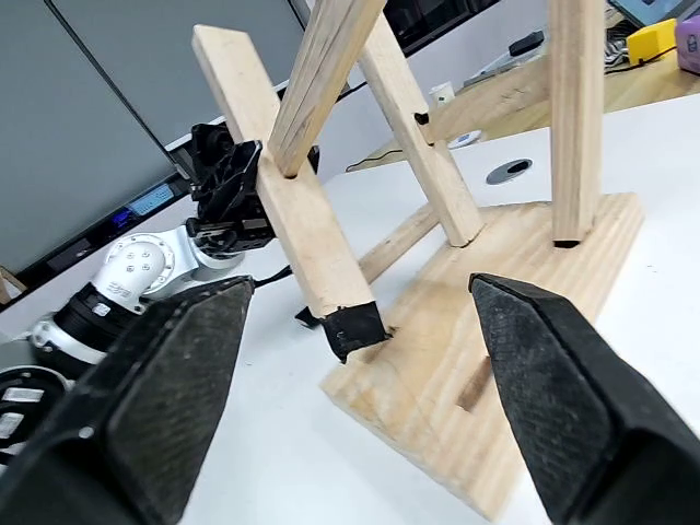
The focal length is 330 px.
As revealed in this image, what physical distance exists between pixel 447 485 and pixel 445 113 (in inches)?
9.94

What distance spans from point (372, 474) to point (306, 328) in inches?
8.04

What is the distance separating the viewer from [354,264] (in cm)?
21.2

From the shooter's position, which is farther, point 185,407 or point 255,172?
point 255,172

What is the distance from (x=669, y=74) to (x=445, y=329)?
1.733 feet

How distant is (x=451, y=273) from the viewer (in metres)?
0.28

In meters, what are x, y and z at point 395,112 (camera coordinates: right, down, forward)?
(0.033, -0.136, 0.277)

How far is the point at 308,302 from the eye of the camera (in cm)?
20.5

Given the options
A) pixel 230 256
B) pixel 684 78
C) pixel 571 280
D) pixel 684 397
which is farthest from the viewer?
pixel 684 78

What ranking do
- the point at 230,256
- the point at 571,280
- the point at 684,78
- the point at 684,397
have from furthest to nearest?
1. the point at 684,78
2. the point at 230,256
3. the point at 571,280
4. the point at 684,397

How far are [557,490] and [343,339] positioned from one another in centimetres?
14.1

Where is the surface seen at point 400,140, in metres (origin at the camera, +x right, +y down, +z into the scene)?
(0.039, -0.117, 0.289)

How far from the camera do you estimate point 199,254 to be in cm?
29.4

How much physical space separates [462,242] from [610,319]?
0.13 m

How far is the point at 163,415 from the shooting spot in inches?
2.38

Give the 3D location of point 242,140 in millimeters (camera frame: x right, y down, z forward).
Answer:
(-74, -87, 217)

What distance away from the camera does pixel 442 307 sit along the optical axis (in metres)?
0.25

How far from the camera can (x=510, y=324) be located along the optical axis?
0.262 feet

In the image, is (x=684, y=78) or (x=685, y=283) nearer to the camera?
(x=685, y=283)

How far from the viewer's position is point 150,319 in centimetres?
6.8

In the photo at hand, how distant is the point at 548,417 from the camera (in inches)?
2.53

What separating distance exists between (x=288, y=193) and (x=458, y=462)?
17.7cm

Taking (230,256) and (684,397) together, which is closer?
(684,397)
